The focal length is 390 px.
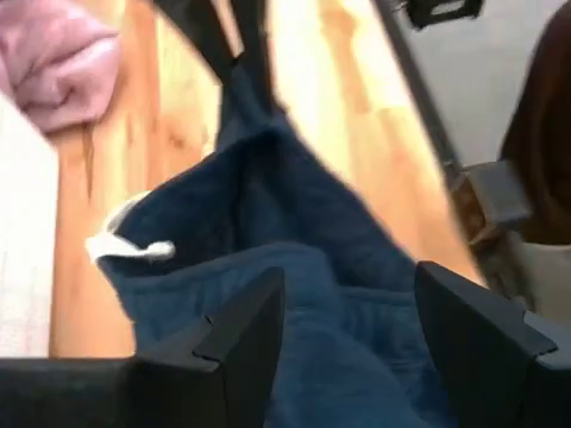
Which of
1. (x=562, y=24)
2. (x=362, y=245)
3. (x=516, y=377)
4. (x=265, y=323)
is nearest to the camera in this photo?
(x=516, y=377)

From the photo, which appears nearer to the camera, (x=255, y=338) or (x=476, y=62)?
(x=255, y=338)

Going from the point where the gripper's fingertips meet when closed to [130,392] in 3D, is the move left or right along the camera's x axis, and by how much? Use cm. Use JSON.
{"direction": "left", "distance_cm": 3.3}

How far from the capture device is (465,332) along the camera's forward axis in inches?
2.93

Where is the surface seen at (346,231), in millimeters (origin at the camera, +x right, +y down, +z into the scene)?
(32, 9, 200)

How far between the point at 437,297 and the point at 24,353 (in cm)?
28.4

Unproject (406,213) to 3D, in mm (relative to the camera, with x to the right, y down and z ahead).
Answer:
(96, 0, 300)

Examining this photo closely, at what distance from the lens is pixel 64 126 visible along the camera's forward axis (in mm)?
387

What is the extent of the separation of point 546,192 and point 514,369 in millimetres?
720

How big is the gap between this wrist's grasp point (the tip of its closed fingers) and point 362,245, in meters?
0.09

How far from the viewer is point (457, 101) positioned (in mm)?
1121

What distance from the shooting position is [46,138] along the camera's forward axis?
0.38m

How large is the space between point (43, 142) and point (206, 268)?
269 mm

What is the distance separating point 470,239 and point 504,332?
22.2 centimetres

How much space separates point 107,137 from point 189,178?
8.92 inches

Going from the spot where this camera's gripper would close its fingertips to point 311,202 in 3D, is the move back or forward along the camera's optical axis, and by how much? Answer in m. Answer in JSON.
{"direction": "forward", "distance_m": 0.095}

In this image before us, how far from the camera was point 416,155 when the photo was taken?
320mm

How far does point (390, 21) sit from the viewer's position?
392mm

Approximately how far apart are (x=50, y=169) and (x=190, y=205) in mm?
221

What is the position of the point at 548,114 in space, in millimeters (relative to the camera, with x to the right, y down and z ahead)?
(388, -147, 533)

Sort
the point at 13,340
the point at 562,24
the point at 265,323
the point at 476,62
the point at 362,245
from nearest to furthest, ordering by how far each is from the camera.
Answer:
the point at 265,323 → the point at 362,245 → the point at 13,340 → the point at 562,24 → the point at 476,62

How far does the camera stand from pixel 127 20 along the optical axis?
1.462ft

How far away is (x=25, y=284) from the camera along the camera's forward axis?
0.932 ft

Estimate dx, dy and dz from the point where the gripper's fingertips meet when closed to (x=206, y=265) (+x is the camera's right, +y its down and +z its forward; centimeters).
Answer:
(-5.2, 0.1, 5.3)

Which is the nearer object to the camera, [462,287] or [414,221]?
[462,287]

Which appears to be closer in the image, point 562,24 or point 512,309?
point 512,309

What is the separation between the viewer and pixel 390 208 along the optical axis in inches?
11.93
